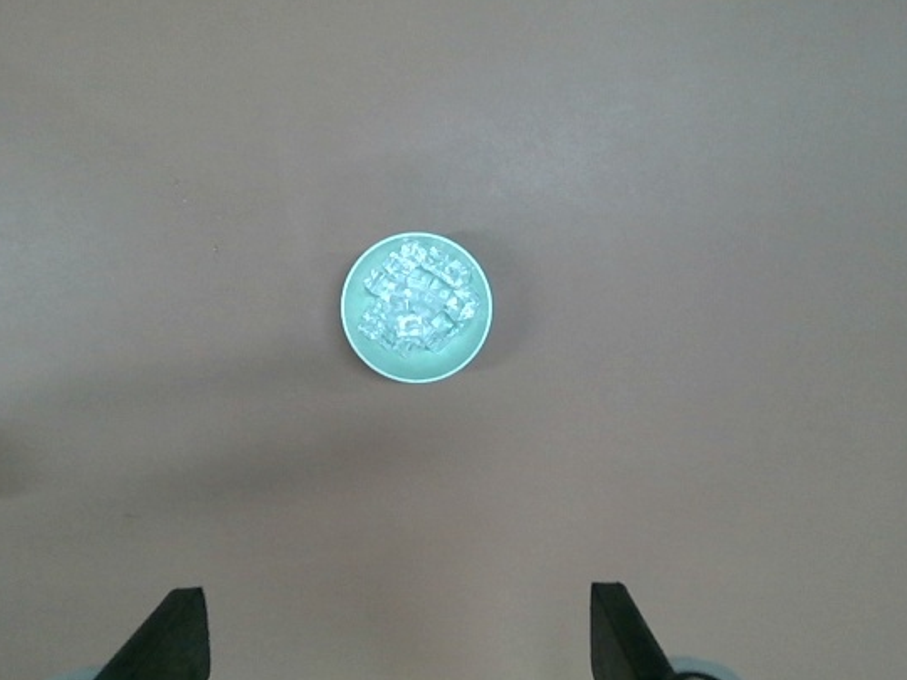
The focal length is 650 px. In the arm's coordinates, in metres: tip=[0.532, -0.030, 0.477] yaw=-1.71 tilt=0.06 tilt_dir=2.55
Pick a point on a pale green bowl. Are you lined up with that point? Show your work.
Pale green bowl: pixel (422, 366)
Going straight down, the gripper lands at: (438, 342)
Offset right in the image ~ -0.014 m
Offset up in the image ~ -0.022 m
Image right, in the arm's axes = (cos(yaw), sin(yaw)) = (cos(-1.71), sin(-1.71)) = (-0.139, -0.990)
Image up, in the arm's axes = (-sin(yaw), cos(yaw)) = (0.990, -0.139)
Move = offset right * image right + offset up * image up = -0.014 * (-0.139, -0.990) + (-0.022) * (0.990, -0.139) = (-0.020, 0.017) m
Target = tip + move = (0.532, -0.030) + (-0.020, 0.017) = (0.512, -0.013) m
Length of the move = sqrt((-0.020)**2 + 0.017**2) = 0.026 m
Lined up (within 0.02 m)? 0.026 >= 0.02, so no
